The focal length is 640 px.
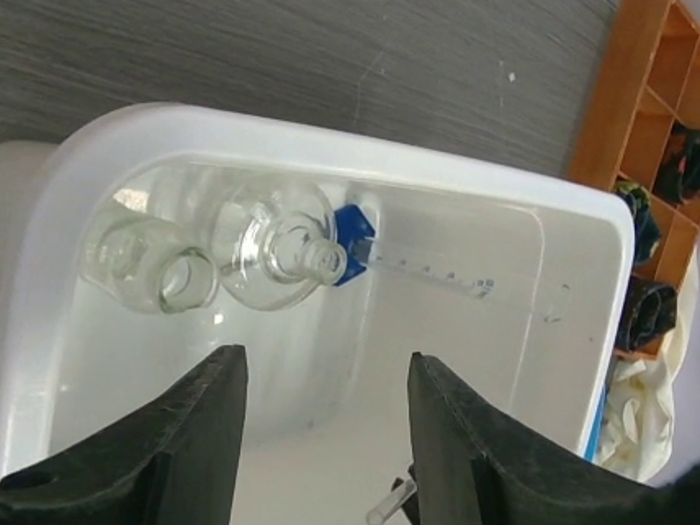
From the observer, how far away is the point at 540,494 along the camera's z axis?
6.4 cm

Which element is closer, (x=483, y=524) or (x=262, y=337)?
(x=483, y=524)

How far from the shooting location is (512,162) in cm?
57.7

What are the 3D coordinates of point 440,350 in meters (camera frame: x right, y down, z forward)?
(0.063, 0.062, 0.447)

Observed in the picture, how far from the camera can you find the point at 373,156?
0.699 ft

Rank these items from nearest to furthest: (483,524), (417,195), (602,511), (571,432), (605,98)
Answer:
1. (602,511)
2. (483,524)
3. (571,432)
4. (417,195)
5. (605,98)

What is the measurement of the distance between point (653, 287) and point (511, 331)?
0.350 metres

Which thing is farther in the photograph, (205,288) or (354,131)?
(354,131)

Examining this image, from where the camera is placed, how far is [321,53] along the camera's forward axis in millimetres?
408

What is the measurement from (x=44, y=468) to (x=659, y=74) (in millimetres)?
739

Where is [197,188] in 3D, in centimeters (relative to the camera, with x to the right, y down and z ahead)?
(-8.7, -4.2, 36.6)

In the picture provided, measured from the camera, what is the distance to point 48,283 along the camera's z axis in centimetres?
14.9

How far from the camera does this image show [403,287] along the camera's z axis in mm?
471

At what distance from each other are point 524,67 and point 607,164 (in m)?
0.135

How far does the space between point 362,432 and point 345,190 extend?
0.182 m

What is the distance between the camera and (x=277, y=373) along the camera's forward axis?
445 mm

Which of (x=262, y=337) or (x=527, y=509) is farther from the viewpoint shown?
(x=262, y=337)

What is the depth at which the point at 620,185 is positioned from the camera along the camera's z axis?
626 millimetres

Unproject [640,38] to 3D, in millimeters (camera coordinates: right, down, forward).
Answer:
(275, -212, 617)

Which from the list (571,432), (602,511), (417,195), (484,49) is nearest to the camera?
(602,511)

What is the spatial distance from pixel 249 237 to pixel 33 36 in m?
0.138

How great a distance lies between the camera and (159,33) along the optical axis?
1.097ft

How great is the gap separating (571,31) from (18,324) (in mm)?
572
